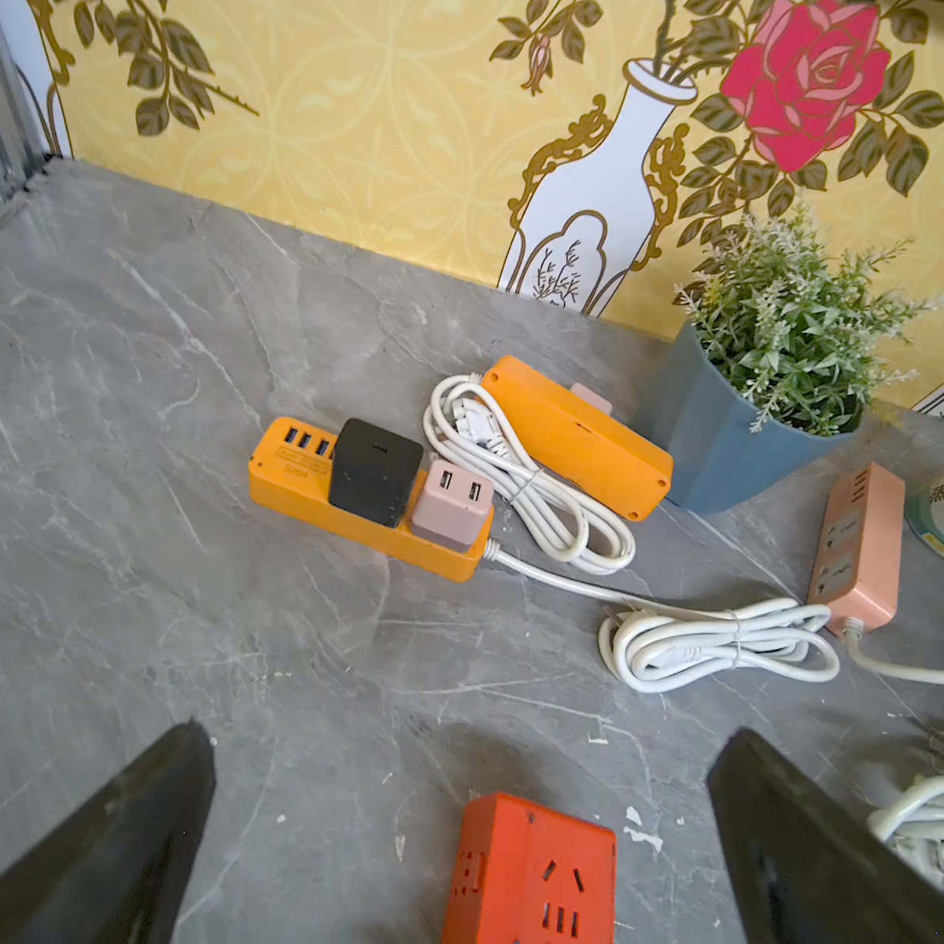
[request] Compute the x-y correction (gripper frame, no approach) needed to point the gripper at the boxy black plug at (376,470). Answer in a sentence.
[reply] Move the gripper 1.7 in to the left and 1.9 in down.
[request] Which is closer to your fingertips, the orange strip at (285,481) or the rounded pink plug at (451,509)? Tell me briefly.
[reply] The rounded pink plug sits closer.
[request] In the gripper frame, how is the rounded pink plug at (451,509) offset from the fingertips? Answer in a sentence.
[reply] Go 0.1 in to the left, 2.8 in down and 7.6 in forward.
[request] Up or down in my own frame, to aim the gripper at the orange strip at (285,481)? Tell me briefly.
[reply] The gripper should go down.
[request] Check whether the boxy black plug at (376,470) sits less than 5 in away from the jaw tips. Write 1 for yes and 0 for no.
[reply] 0
